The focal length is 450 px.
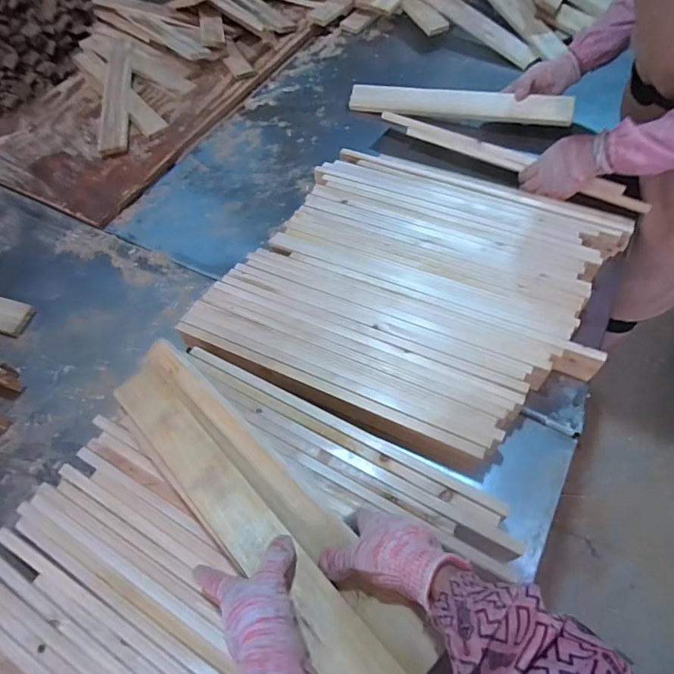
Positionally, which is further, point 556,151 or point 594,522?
point 594,522

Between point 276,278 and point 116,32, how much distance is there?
1081 mm

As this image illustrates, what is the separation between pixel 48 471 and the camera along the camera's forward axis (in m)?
0.676

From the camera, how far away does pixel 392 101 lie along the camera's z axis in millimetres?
1046

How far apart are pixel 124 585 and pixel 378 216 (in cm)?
66.3

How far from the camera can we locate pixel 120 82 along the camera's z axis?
1.164m

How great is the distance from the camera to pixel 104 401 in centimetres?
72.2

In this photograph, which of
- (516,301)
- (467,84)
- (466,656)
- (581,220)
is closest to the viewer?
(466,656)

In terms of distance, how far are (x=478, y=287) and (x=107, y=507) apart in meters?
0.611

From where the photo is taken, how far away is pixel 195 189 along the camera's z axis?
3.161 ft

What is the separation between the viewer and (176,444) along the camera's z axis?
546 mm

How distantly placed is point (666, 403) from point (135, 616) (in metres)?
1.492

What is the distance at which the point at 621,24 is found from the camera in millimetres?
863

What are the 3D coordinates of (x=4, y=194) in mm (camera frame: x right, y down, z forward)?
(-729, -313, 987)

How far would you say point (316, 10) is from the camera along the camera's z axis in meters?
1.280

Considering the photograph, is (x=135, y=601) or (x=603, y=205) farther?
(x=603, y=205)

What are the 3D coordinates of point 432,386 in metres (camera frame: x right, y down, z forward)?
(0.133, 0.069, 0.625)

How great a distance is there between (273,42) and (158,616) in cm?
133.1

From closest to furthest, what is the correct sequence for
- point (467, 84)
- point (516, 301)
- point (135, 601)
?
point (135, 601)
point (516, 301)
point (467, 84)

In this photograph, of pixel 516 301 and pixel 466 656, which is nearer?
pixel 466 656

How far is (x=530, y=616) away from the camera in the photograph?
0.328m

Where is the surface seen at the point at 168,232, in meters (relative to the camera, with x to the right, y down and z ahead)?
(-0.329, -0.203, 0.879)

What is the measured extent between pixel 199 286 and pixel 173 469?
1.314ft
